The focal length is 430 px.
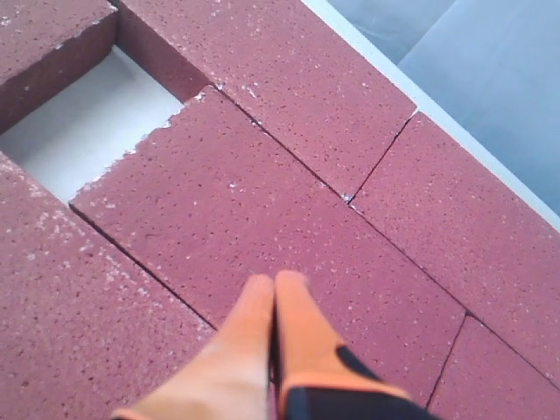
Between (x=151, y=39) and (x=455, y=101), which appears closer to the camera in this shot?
(x=151, y=39)

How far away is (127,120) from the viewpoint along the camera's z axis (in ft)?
1.03

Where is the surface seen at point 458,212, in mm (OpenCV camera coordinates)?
(136, 15, 330)

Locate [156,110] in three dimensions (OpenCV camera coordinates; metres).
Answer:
(-0.093, -0.062, 0.326)

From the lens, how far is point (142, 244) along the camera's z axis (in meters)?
0.24

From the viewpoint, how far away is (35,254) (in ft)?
0.73

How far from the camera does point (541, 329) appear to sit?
316mm

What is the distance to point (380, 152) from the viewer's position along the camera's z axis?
1.060 ft

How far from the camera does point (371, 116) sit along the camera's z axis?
0.33m

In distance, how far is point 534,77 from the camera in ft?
1.31

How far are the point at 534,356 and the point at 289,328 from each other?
294 millimetres

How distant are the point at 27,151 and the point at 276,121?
0.538 ft

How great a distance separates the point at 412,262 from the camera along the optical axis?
0.30m

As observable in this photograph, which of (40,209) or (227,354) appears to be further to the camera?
(40,209)

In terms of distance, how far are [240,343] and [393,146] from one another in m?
0.27

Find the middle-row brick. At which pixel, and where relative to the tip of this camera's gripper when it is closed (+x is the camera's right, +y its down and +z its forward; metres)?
(263, 227), offset (-0.009, -0.010, 0.150)

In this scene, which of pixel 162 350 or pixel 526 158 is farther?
pixel 526 158

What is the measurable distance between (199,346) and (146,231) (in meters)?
0.07
